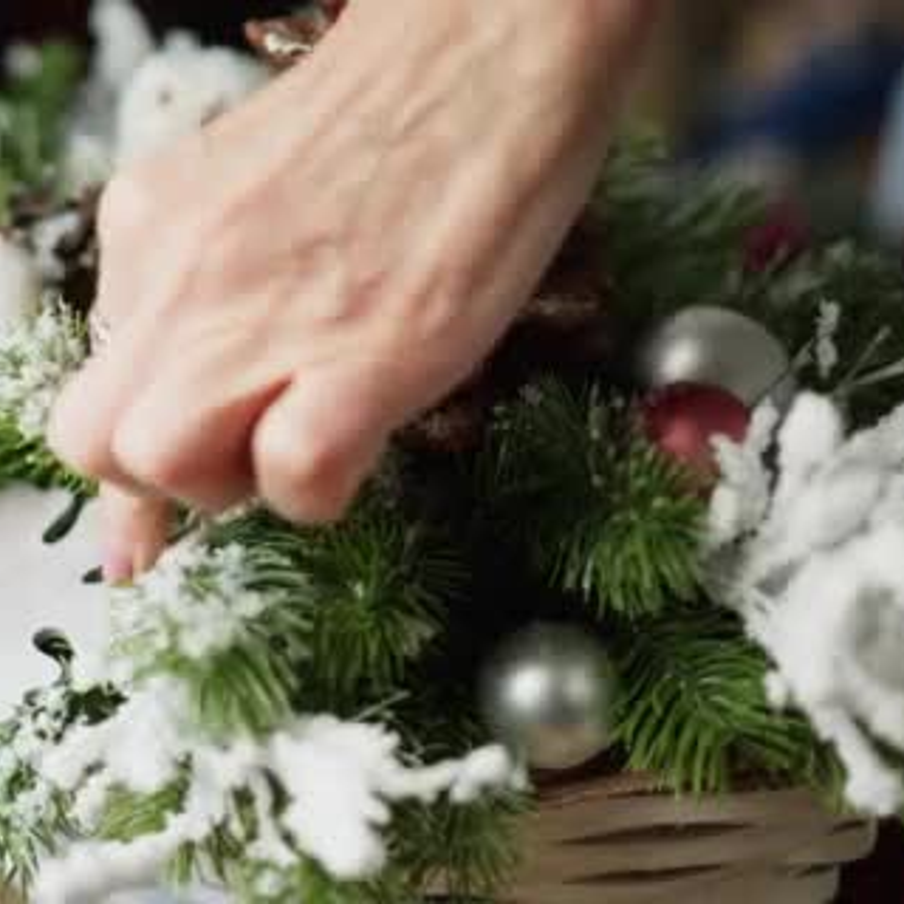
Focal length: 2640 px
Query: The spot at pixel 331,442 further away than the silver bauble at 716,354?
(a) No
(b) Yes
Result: a
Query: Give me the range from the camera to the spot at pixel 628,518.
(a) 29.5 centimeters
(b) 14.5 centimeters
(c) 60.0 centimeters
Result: c
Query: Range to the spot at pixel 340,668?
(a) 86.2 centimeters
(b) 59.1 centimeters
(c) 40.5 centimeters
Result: b
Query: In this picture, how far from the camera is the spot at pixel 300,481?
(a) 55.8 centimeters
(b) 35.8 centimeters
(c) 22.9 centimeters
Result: a
